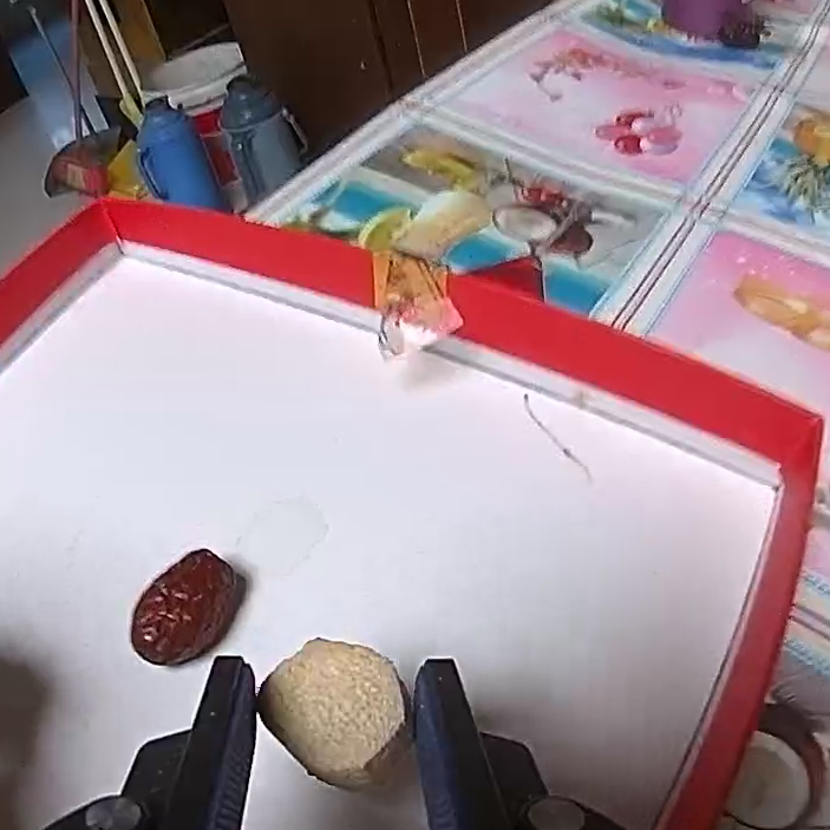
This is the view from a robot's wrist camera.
Q1. Scanning the image column by column from right to left, which do you reach first, the similar tan fruit at (338, 714) or the red date?
A1. the similar tan fruit

Q2. What sign is the red date's horizontal offset from centre if rightward counts as positive, negative or positive?
A2. negative

Q3. Hit the red-rimmed white tray at (581, 389) sideways toward the nearest side edge of the frame. Which way is that, left or right?
A3. right

